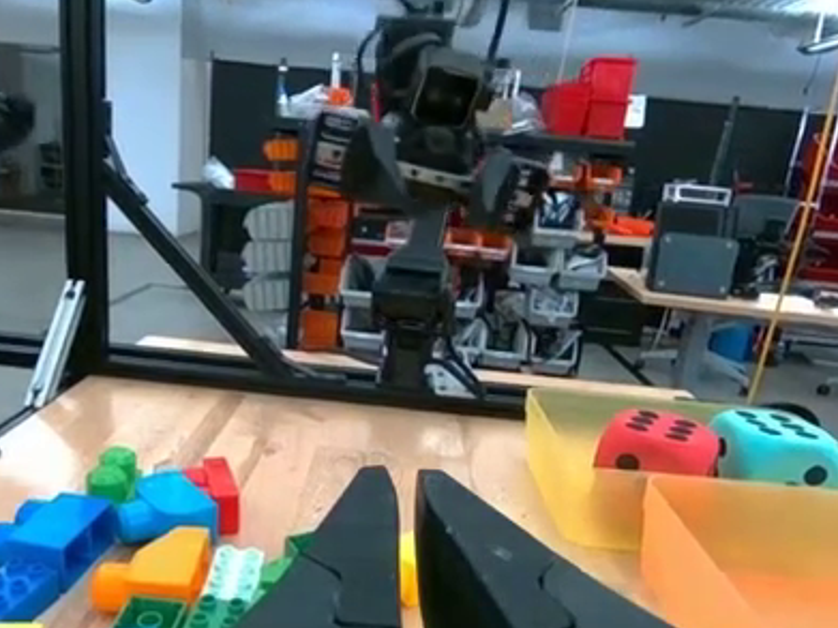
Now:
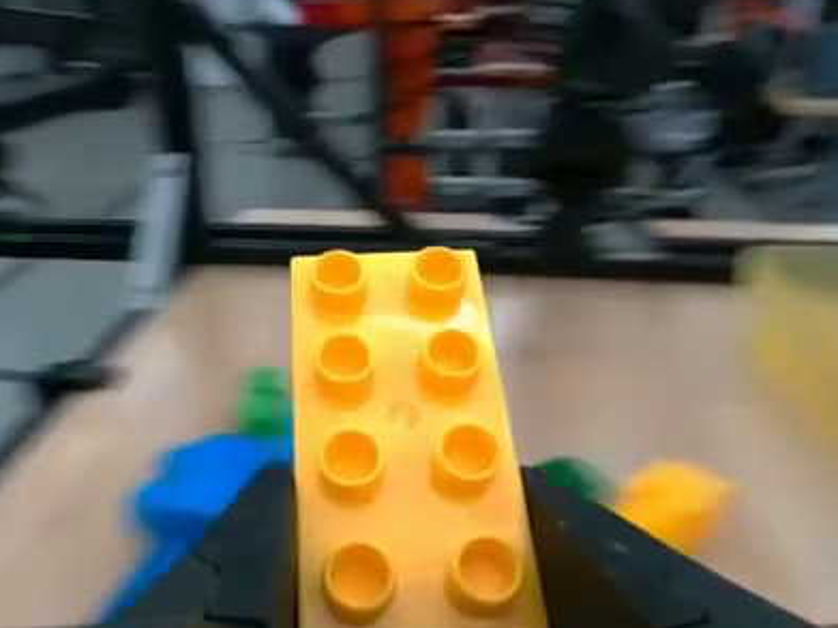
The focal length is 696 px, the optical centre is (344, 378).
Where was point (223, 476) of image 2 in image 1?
[63, 521]
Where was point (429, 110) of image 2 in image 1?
[343, 273]
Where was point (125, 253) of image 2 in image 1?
[34, 363]
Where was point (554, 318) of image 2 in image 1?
[379, 436]
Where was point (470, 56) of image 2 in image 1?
[382, 231]
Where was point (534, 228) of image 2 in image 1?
[378, 367]
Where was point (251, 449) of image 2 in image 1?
[90, 502]
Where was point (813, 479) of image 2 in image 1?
hidden
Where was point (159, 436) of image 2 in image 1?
[22, 500]
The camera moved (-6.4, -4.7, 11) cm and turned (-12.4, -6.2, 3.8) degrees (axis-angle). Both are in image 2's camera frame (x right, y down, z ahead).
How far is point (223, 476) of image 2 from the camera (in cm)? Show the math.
Match in image 1: (63, 521)
Lens distortion: small
Without the rotation = (63, 521) rotated by (12.4, 6.2, -3.8) degrees = (157, 381)
Shift in y = 381 - 476 = -95 px
Pixels from centre = 381 - 378 = 3 px
Depth = (focal length * move down - pixels from centre * move ahead) / shift = (696 * (-4.7) - 3 * 11) / (-95) = (-3271.2 - 33) / (-95) = -3304.2 / (-95) = 34.8 cm
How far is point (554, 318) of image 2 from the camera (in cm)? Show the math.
Match in image 1: (379, 436)
Lens distortion: small
Without the rotation = (379, 436) rotated by (12.4, 6.2, -3.8) degrees = (455, 279)
Shift in x = 455 - 554 = -99 px
Pixels from centre = 455 - 344 = 111 px
Depth = (focal length * move right - pixels from centre * move ahead) / shift = (696 * (-6.4) - 111 * 11) / (-99) = (-4454.4 - 1221) / (-99) = -5675.4 / (-99) = 57.3 cm
